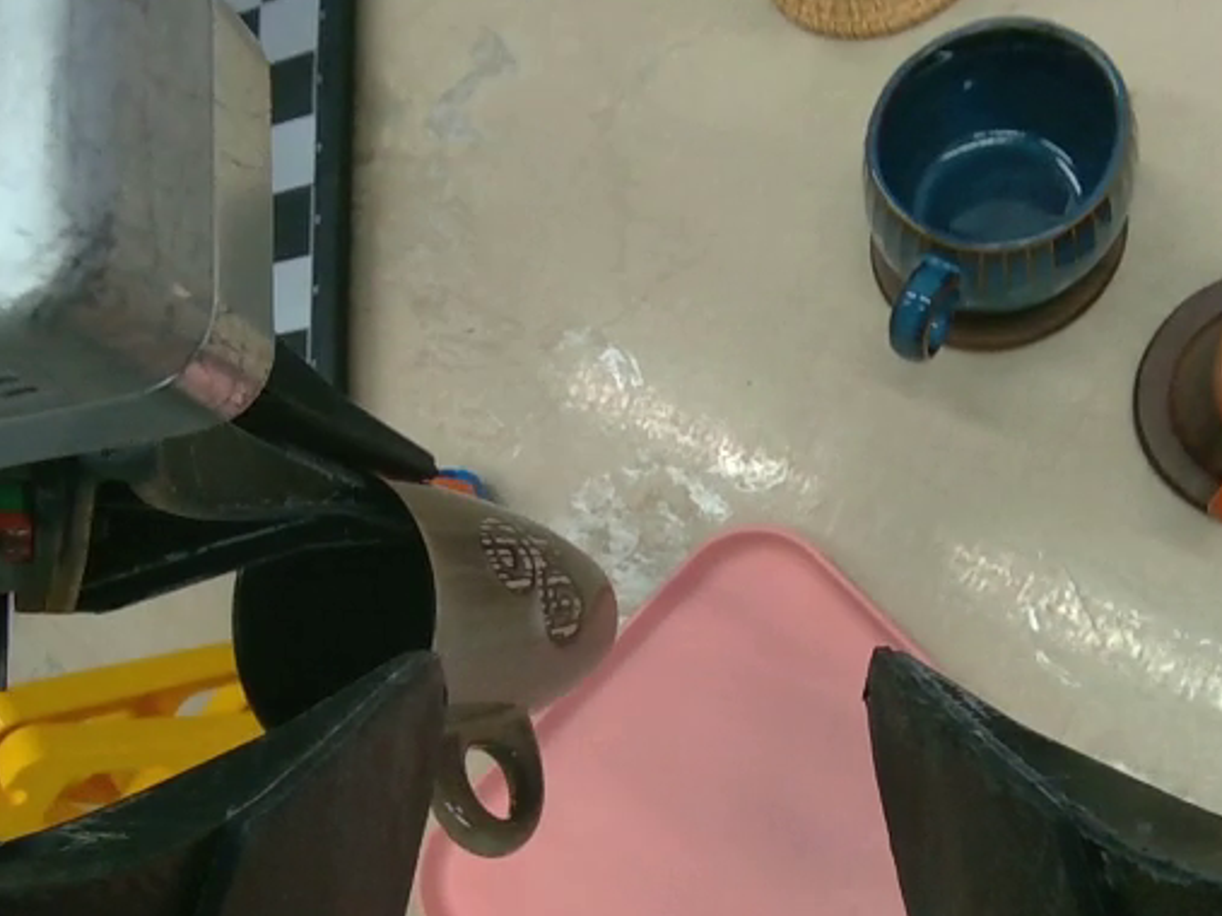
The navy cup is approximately 8.0 cm in width.
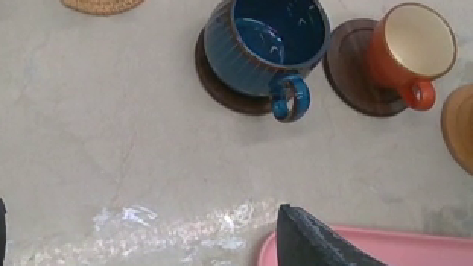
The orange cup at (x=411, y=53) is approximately 6.2 cm in width.
